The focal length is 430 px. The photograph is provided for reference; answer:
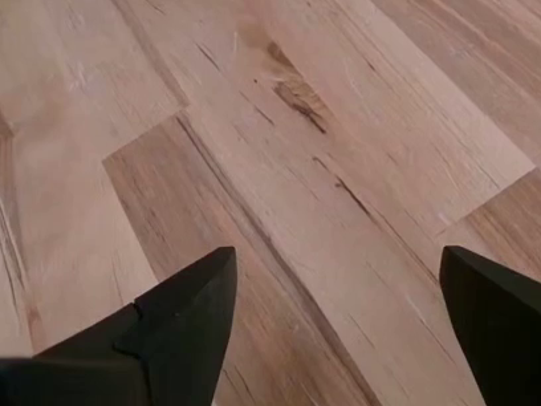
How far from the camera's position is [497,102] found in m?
0.15

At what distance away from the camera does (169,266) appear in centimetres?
15.8

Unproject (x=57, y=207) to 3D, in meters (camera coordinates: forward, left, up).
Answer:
(0.178, 0.085, -0.002)

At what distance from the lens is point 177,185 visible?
0.552 feet

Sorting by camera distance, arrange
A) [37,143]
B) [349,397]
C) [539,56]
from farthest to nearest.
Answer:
[37,143]
[539,56]
[349,397]

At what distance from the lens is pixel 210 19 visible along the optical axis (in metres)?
0.19

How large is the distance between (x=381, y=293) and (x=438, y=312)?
0.060ft

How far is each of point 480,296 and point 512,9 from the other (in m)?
0.13

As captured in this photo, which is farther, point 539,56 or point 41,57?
point 41,57

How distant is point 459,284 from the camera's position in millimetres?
92

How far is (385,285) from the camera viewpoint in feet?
0.45

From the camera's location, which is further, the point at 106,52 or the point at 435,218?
the point at 106,52

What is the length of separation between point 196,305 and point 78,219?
0.12m

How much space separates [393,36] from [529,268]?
0.335 ft

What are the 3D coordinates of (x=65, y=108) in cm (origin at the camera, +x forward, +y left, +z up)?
(19.5, 9.1, 4.2)

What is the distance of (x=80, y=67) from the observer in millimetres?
202

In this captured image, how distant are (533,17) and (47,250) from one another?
0.21 metres

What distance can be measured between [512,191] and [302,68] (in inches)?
3.64

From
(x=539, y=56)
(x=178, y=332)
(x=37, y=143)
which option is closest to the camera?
(x=178, y=332)

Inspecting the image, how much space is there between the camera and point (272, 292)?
14.5cm

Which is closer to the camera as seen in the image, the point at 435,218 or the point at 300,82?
the point at 435,218

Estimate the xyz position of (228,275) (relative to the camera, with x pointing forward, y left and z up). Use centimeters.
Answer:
(9.7, 0.9, -1.6)

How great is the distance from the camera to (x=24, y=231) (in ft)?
0.58
